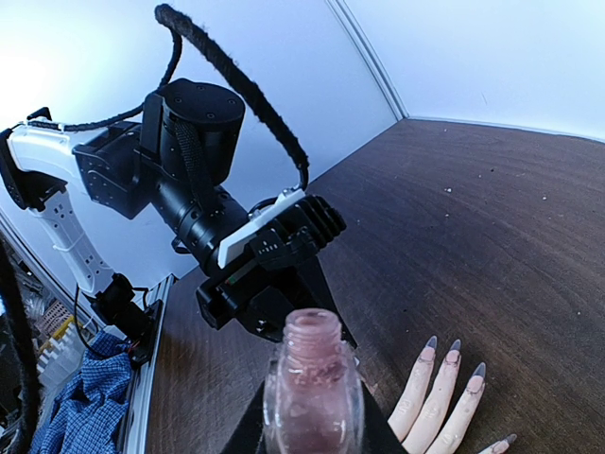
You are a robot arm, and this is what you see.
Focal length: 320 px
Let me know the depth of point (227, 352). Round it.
~0.39 metres.
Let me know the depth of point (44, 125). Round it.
~0.28 metres.
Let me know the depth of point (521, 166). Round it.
~0.35 metres.
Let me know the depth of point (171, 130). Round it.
~0.19 metres.
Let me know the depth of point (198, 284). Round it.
~0.63 metres.
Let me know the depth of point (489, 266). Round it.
~0.27 metres.
